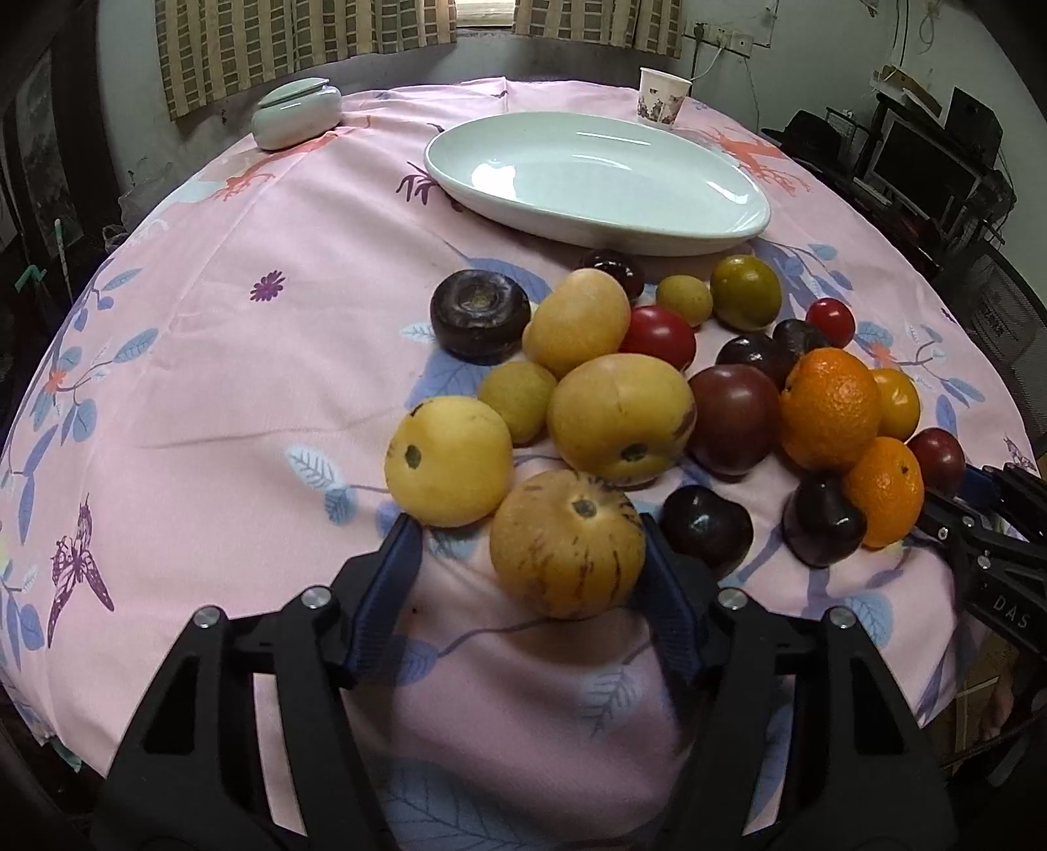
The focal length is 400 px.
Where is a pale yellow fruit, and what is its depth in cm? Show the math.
Location: (449, 459)
Endpoints: (449, 396), (449, 527)
Apparent span = 527 - 396 = 131 px
Actual span ≈ 3.6 cm
Distance = focal length × actual span / apparent span = 400 × 3.6 / 131 = 11.0 cm
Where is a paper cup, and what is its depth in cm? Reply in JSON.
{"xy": [663, 93], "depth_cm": 37.7}
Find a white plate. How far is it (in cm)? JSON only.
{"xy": [590, 181], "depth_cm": 26.8}
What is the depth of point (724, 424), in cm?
11.7
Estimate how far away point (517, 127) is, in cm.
30.0
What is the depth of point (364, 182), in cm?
27.5
